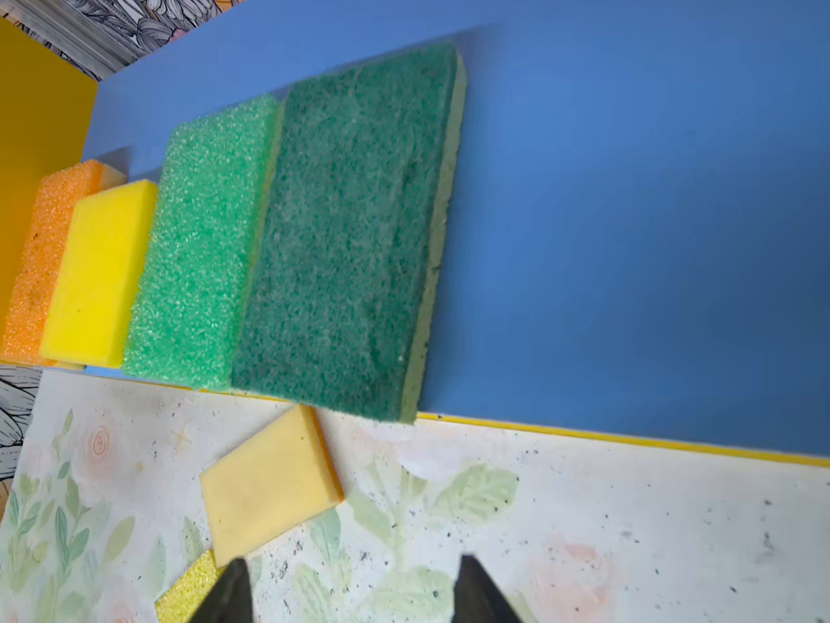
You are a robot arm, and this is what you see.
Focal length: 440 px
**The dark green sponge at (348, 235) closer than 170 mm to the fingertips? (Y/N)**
Y.

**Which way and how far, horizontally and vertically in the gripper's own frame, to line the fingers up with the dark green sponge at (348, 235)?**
1 mm to the right, 49 mm up.

